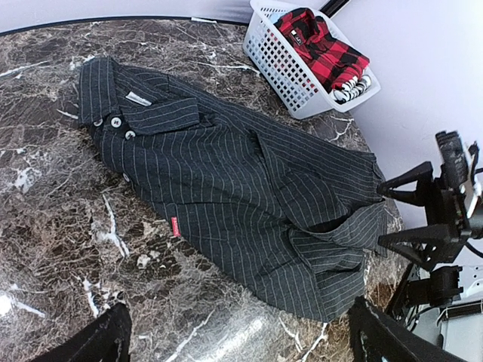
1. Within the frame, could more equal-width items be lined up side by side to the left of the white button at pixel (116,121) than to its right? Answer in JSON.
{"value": "no"}
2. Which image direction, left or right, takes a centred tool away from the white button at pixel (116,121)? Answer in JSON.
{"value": "right"}
